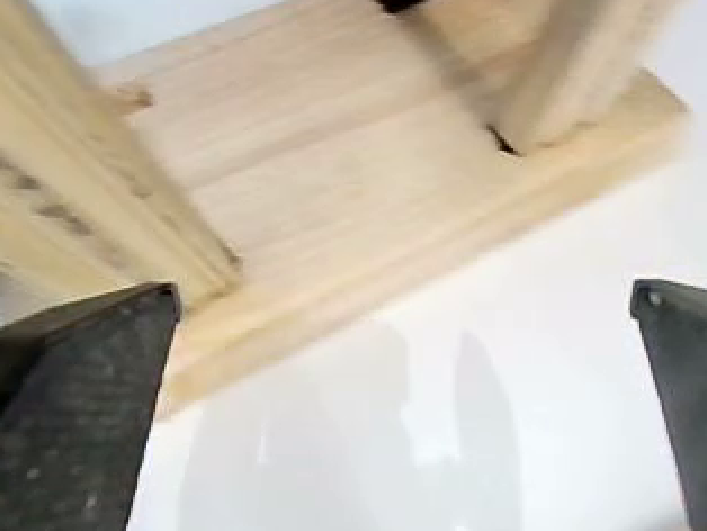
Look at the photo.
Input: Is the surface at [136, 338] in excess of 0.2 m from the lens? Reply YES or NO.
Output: NO
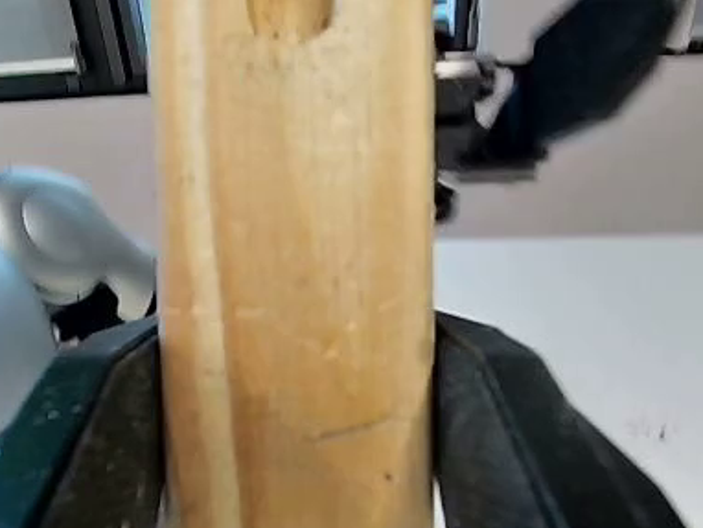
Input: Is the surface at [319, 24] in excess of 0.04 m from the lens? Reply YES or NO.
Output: YES
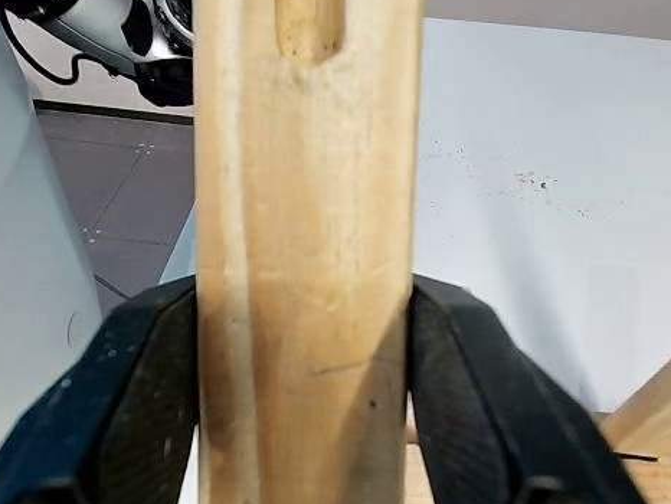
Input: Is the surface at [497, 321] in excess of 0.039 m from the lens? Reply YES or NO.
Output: YES
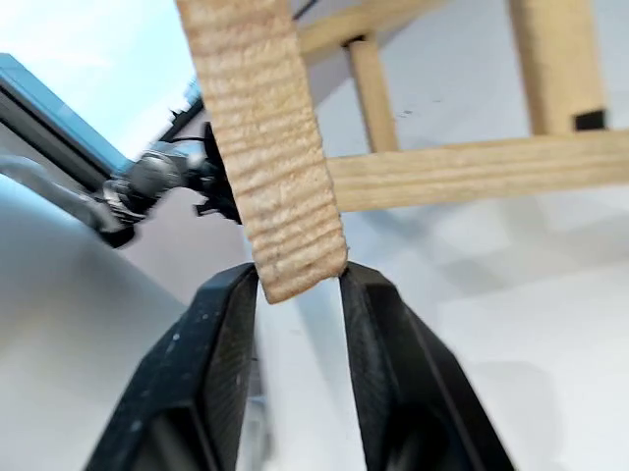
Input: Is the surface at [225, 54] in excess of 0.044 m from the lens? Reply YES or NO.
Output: YES
